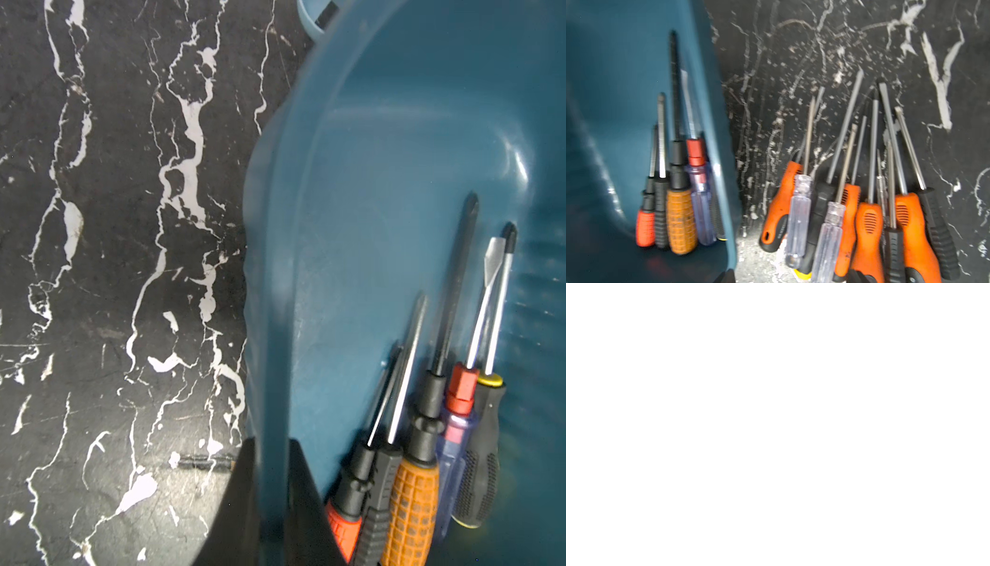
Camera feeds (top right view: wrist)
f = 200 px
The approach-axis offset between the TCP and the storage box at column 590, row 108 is 12.1 cm.
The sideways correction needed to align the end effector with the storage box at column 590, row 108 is 18.5 cm left.
